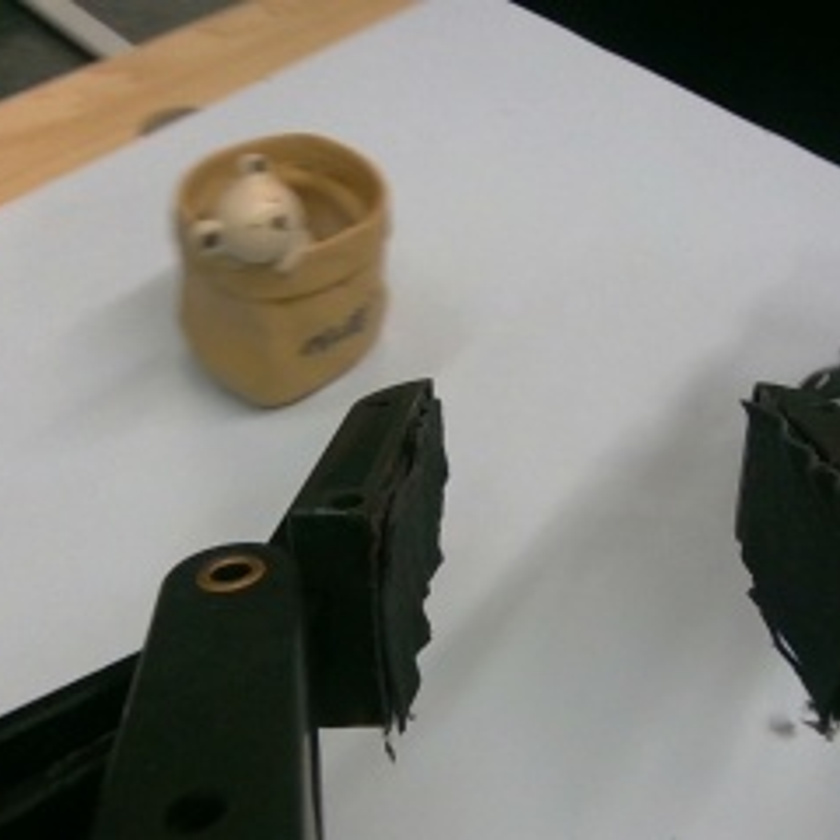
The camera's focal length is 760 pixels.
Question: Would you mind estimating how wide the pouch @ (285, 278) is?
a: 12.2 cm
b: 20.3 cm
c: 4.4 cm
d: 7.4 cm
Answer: d: 7.4 cm

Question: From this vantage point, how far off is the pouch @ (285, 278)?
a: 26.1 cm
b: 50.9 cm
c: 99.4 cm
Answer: a: 26.1 cm

